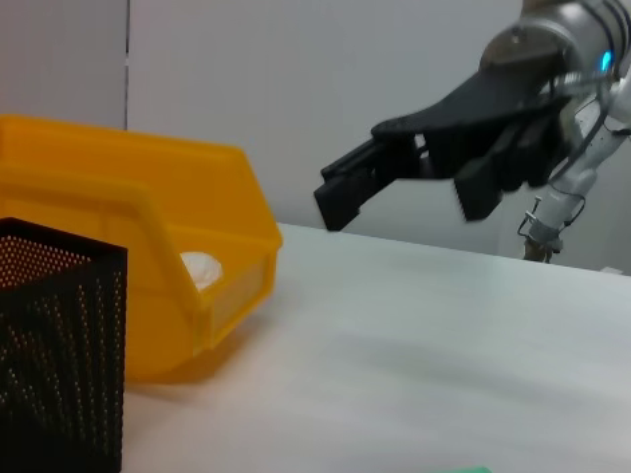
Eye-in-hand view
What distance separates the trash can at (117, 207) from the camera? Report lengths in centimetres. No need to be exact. 43 centimetres, roughly.
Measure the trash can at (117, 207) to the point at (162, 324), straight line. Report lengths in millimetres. About 69 millimetres apart.
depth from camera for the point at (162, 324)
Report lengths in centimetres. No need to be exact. Roughly 45 centimetres from the viewpoint.
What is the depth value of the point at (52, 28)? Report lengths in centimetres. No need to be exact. That's 84 centimetres.
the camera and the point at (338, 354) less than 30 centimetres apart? No.
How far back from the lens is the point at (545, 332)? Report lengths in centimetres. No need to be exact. About 60 centimetres.
